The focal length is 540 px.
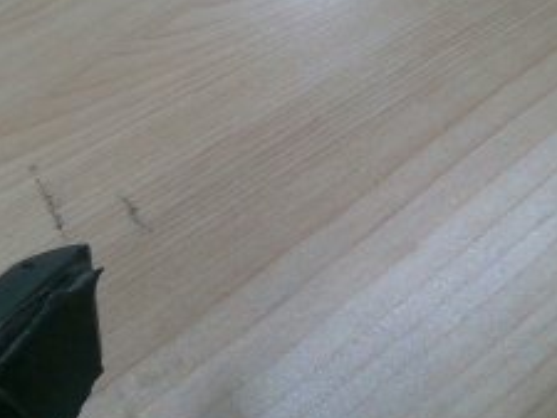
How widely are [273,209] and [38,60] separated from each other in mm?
115

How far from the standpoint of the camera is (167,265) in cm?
15.1

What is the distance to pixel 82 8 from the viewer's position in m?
0.215

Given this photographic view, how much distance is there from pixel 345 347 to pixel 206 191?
0.206 ft

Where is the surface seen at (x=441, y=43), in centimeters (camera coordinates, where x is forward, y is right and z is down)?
(17.9, 5.4, -5.4)

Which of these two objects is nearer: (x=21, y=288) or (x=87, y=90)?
(x=21, y=288)

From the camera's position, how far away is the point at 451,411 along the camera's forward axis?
121 millimetres

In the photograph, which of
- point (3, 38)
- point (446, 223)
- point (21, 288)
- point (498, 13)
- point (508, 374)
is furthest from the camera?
point (3, 38)

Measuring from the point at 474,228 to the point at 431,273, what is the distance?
1.8 cm

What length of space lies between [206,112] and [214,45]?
30mm

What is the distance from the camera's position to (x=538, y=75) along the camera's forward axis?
0.166 metres

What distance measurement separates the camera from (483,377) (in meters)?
0.124

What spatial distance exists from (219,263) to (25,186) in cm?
7.3

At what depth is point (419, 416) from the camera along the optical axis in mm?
121

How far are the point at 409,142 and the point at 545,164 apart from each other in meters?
0.038

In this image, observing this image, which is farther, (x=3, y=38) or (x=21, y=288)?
(x=3, y=38)

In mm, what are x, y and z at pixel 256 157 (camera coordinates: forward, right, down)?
(166, -7, -16)

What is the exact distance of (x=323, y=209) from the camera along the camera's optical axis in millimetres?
153

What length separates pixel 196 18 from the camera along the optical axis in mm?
202

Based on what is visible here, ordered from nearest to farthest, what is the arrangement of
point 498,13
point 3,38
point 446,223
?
point 446,223 < point 498,13 < point 3,38

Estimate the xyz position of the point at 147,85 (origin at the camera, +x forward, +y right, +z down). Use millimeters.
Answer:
(188, -45, -43)

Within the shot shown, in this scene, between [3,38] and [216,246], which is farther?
[3,38]

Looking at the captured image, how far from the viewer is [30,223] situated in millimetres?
166
